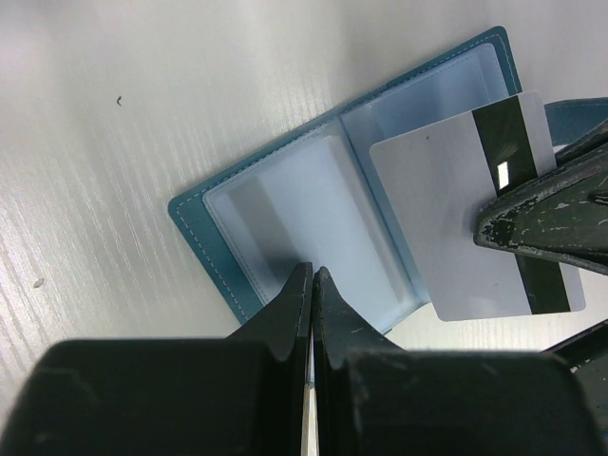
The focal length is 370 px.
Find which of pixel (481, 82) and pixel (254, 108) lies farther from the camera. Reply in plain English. Pixel (481, 82) is deeper.
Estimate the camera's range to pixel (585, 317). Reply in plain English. 23.1 centimeters.
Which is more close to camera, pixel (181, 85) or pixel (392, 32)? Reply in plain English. Pixel (181, 85) is closer.
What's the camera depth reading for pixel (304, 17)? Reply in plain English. Estimated at 14.0 centimeters.
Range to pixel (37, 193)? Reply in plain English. The depth is 12.2 centimeters.
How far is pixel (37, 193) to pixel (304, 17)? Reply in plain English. I get 11.3 centimeters.
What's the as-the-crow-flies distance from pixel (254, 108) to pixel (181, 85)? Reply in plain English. Estimated: 2.7 centimeters.
